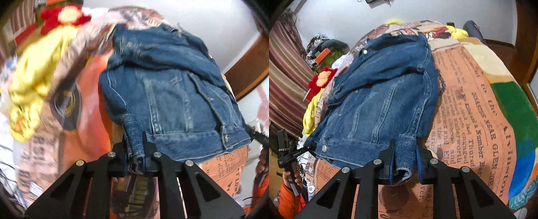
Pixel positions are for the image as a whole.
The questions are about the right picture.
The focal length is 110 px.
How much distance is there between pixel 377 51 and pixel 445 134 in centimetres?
36.7

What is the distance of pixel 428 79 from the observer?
19.9 cm

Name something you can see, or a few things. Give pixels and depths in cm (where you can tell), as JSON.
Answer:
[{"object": "newsprint-patterned bedspread", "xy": [472, 117], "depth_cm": 13.9}, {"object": "faded denim jacket", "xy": [383, 94]}, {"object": "bed", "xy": [464, 104], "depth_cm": 17.1}]

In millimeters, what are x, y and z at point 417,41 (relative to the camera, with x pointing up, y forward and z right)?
(243, 320, 50)

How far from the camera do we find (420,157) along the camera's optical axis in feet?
0.268

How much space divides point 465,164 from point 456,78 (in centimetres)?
19.0

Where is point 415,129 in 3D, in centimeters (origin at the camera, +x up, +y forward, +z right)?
(-2.6, 13.9, 1.6)

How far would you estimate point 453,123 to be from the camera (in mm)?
142

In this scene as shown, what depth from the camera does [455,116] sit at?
0.152 meters

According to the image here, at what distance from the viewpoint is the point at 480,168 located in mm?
88

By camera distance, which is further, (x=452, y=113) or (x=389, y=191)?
(x=452, y=113)

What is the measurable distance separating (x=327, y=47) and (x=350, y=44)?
0.433 metres

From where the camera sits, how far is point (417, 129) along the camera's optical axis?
13.8 cm

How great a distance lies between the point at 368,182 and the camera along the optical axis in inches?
2.06

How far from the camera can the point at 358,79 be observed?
31.7cm

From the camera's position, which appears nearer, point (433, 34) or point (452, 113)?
point (452, 113)

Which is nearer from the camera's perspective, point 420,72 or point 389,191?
point 389,191

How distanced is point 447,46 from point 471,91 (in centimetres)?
22.0
